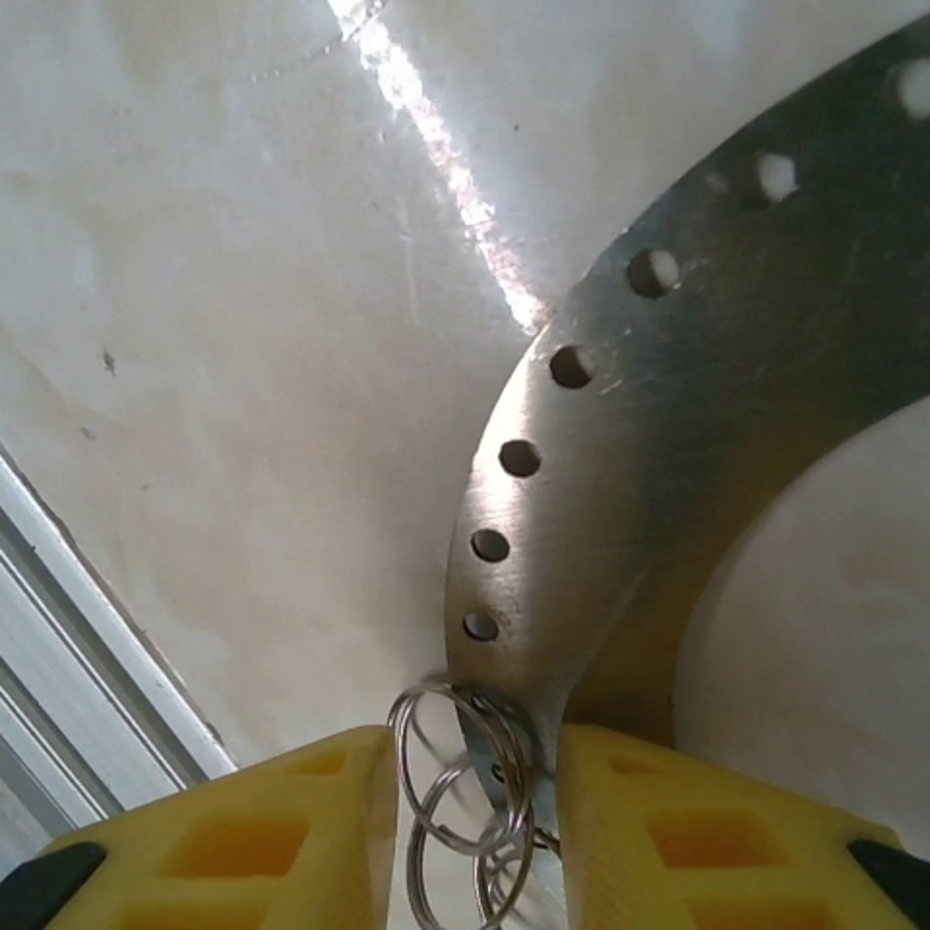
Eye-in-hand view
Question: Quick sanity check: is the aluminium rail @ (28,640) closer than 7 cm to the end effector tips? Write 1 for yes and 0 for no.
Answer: 0

